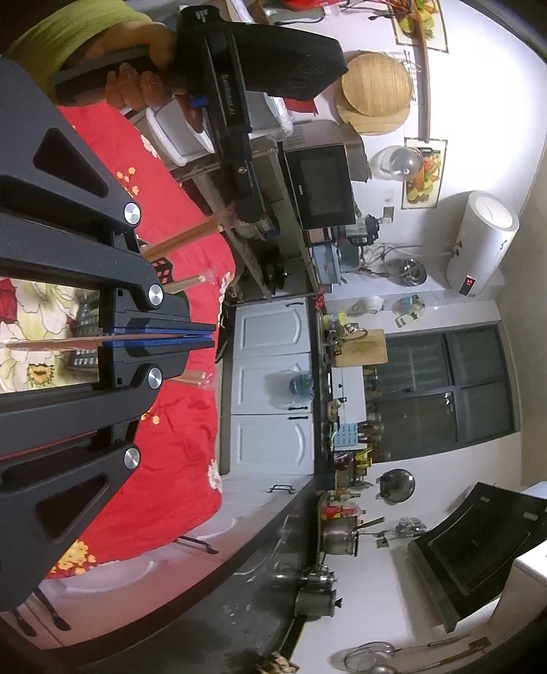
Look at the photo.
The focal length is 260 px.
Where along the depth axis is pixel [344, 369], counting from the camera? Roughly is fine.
roughly 2.2m

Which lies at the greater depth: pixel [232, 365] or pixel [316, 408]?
pixel [232, 365]

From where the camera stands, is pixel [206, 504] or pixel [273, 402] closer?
pixel [206, 504]

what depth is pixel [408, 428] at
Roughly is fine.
roughly 1.9m

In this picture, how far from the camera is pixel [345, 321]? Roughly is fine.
roughly 2.2m

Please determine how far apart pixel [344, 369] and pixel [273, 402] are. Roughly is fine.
roughly 0.8m

